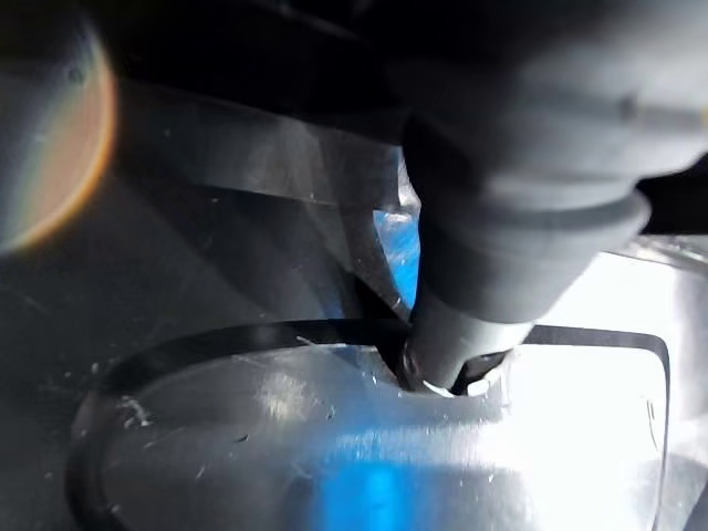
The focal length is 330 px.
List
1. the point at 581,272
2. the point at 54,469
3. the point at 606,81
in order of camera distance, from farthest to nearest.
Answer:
the point at 54,469 > the point at 581,272 > the point at 606,81

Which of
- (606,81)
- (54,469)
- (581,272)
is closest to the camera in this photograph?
(606,81)

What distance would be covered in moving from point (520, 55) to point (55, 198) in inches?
6.11

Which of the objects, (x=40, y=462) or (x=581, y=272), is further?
(x=40, y=462)

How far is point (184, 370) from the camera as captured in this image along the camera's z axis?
122mm

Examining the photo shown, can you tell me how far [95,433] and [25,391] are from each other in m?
0.03

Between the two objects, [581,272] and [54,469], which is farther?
[54,469]

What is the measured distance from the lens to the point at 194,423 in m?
0.12

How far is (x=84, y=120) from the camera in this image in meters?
0.12

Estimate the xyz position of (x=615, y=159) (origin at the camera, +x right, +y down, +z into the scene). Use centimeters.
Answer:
(4.2, -1.9, 5.6)

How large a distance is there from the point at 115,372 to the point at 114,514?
4.8 cm

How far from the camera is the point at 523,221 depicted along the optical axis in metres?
0.07

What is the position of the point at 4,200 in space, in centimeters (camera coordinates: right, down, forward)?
(-12.5, -2.6, 11.5)

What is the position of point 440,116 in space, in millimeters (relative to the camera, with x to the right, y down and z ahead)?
(14, -28, 59)

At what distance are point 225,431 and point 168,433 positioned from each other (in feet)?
0.06

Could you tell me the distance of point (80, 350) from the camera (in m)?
0.12

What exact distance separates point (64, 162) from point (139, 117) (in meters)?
0.03

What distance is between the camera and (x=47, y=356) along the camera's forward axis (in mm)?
118

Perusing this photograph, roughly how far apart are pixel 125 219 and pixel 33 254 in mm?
33

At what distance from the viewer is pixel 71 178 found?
0.409 ft

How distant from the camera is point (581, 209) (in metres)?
0.07

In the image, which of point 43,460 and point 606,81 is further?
point 43,460

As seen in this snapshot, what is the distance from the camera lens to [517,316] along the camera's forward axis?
0.09 m
